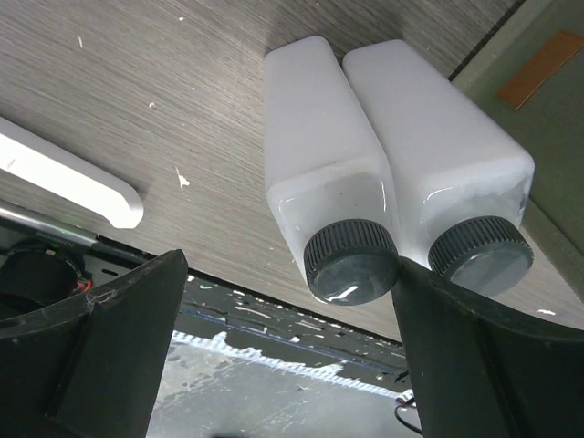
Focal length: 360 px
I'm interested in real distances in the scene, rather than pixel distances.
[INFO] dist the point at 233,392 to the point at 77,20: 53.3 centimeters
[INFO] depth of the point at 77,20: 22.5 centimeters
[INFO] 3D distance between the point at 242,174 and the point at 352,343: 31.2 centimeters
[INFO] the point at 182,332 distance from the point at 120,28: 34.8 centimeters
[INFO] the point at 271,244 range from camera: 36.4 centimeters
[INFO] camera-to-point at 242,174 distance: 30.8 centimeters
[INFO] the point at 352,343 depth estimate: 49.9 centimeters
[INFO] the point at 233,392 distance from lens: 56.9 centimeters
